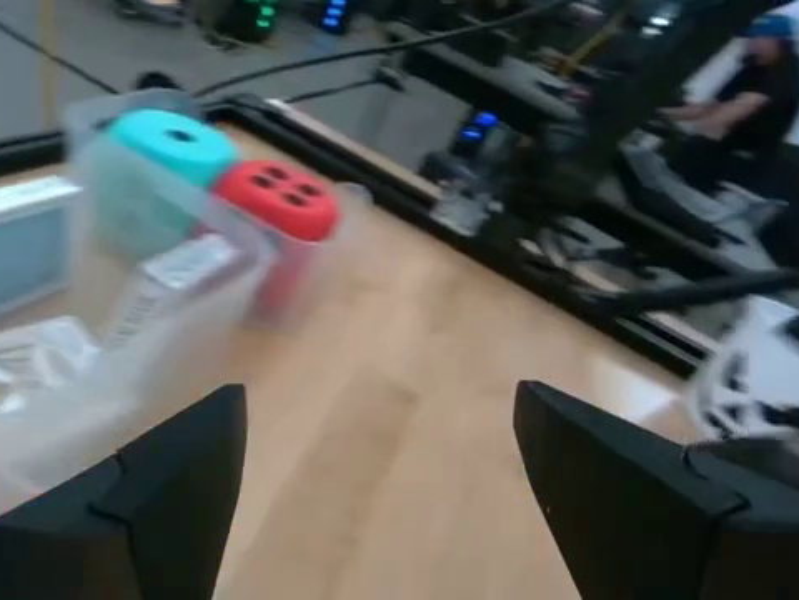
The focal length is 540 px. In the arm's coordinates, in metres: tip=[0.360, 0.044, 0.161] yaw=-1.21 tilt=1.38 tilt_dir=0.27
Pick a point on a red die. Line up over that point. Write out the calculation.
Red die: pixel (265, 185)
Where the gripper would land: below the image
Offset right in the image ≈ -0.028 m
Offset up in the image ≈ 0.270 m
Image right, in the arm's axes = (cos(yaw), sin(yaw)) = (cos(-1.21), sin(-1.21)) = (0.353, -0.936)
Image up, in the arm's axes = (-sin(yaw), cos(yaw)) = (0.936, 0.353)
Move = offset right × image right + offset up × image up = -0.028 × (0.353, -0.936) + 0.270 × (0.936, 0.353) = (0.243, 0.122) m
New position = tip + move = (0.360, 0.044) + (0.243, 0.122) = (0.603, 0.166) m
Length of the move = √(0.243² + 0.122²) = 0.272 m
Lined up to begin with (within 0.02 m)? 0.272 ≥ 0.02, so no
